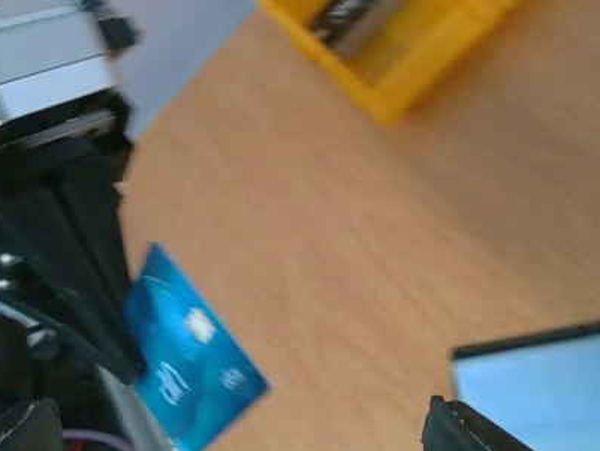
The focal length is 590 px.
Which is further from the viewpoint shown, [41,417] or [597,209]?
[597,209]

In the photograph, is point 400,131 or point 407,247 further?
point 400,131

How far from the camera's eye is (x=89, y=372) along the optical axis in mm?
534

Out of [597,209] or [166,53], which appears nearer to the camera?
[597,209]

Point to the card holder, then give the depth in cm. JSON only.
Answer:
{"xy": [564, 415], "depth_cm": 34.1}

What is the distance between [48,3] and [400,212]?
44.0 centimetres

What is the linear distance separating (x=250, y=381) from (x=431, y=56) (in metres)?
0.36

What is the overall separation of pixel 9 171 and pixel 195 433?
108 millimetres

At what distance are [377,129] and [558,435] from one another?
0.27m

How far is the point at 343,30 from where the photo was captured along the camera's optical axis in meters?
0.54

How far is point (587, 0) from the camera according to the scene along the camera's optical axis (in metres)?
0.46

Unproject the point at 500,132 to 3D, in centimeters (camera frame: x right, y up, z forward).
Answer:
(14.6, 6.8, 44.7)

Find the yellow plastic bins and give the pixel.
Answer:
(422, 33)

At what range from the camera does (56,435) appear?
91 millimetres

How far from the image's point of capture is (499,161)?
0.44 m

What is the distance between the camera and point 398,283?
0.44 m

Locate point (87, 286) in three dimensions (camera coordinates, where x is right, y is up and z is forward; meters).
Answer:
(-0.073, -0.021, 0.196)

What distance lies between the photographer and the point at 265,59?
61.9cm

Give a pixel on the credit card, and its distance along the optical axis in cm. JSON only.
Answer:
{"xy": [193, 370], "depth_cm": 17.9}

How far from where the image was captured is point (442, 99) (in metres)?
0.48
